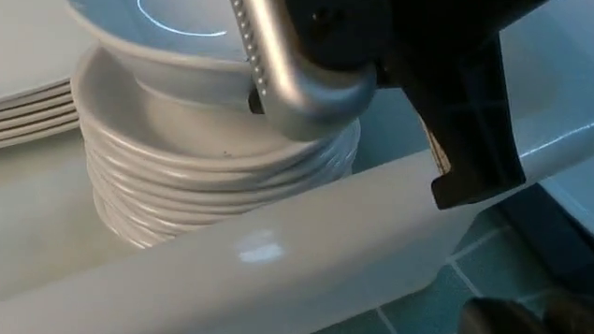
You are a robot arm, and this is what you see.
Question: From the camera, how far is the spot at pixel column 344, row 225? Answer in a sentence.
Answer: The spot at pixel column 344, row 225 appears at a camera distance of 298 mm.

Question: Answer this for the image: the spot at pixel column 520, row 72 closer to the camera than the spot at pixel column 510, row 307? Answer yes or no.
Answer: no

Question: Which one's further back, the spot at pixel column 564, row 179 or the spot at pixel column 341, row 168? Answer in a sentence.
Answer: Between the spot at pixel column 564, row 179 and the spot at pixel column 341, row 168, the greater distance from the camera belongs to the spot at pixel column 564, row 179.

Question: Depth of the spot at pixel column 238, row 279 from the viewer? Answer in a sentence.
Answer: The distance from the camera to the spot at pixel column 238, row 279 is 284 mm.

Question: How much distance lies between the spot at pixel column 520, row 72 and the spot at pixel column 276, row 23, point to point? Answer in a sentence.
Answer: A string stretched from the spot at pixel column 520, row 72 to the spot at pixel column 276, row 23 would measure 175 mm.

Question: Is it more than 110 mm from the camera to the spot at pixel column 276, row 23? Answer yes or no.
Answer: yes

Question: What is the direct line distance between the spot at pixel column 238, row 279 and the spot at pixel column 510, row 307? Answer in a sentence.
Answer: The spot at pixel column 510, row 307 lies at a distance from the spot at pixel column 238, row 279 of about 177 mm.

